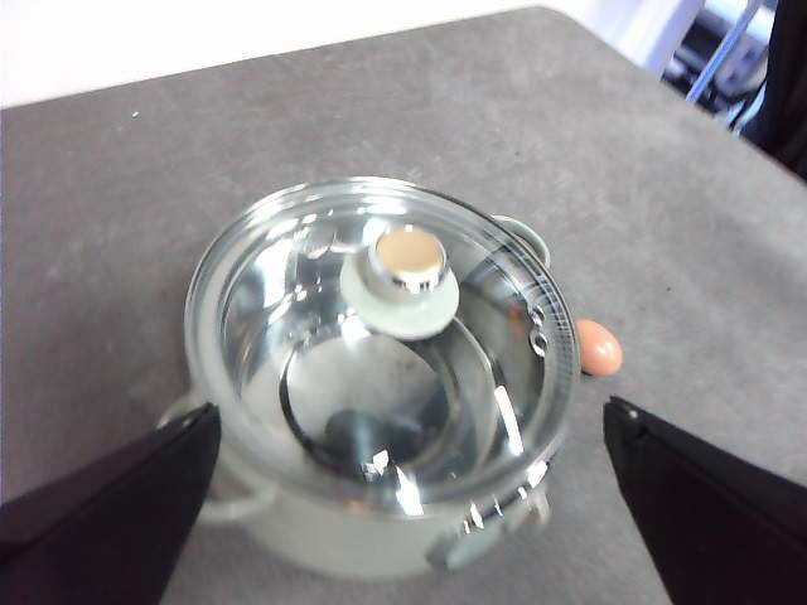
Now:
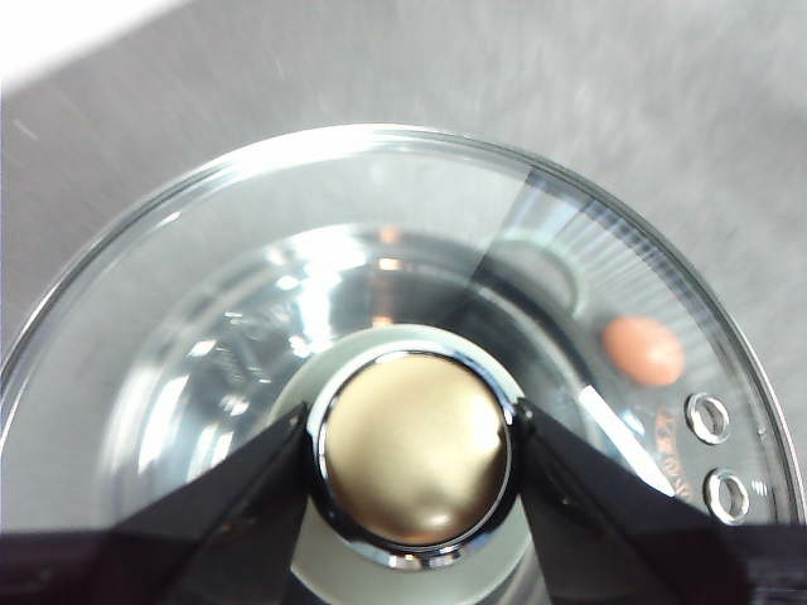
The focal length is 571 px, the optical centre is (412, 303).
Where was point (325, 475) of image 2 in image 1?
moved
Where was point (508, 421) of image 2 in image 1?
moved
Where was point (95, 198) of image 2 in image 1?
[179, 169]
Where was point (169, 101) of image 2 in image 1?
[249, 119]
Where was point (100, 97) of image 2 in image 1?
[196, 106]
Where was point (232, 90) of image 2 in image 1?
[298, 122]
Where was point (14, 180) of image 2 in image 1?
[118, 145]
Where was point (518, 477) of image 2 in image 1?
on the gripper
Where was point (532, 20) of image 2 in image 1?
[531, 124]
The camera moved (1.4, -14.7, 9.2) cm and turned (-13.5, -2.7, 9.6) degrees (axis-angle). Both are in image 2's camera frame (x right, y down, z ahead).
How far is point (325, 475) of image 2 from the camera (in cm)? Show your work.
Same point in image 1: it moved, so can't triangulate
Depth by eye ≈ 10.6 cm
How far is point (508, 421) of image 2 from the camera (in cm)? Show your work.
Same point in image 1: it moved, so can't triangulate
Depth by eye ≈ 11.5 cm
